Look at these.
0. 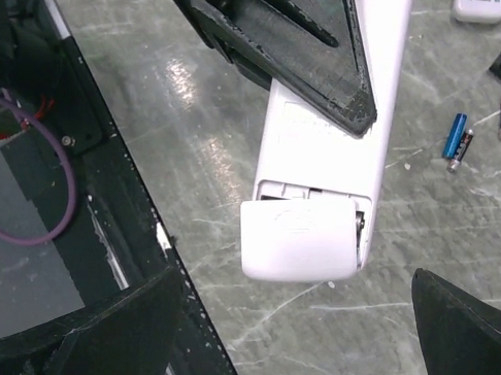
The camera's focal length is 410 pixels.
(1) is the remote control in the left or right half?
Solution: right
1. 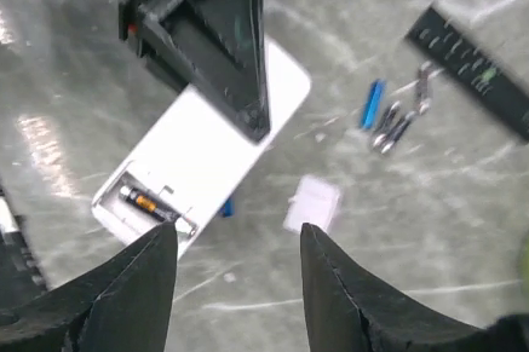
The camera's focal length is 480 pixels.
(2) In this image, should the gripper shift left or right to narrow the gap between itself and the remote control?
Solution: right
